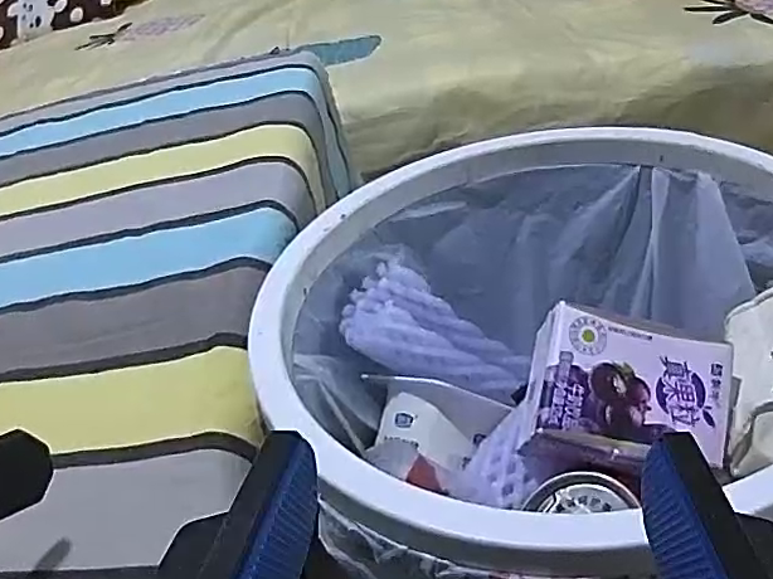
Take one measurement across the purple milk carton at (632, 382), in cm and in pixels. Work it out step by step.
Real size ≈ 5.0 cm
Edge pixels: (618, 462), (643, 323)
Apparent size = sqrt((643 - 618)^2 + (462 - 323)^2) = 141 px
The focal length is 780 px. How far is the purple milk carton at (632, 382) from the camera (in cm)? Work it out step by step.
Depth = focal length * real size / apparent size = 780 * 5.0 / 141 = 27.7 cm
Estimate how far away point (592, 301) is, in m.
0.375
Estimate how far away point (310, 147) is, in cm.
43.3
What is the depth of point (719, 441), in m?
0.253
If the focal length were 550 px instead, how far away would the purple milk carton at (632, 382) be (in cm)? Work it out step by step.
Depth = focal length * real size / apparent size = 550 * 5.0 / 141 = 19.5 cm
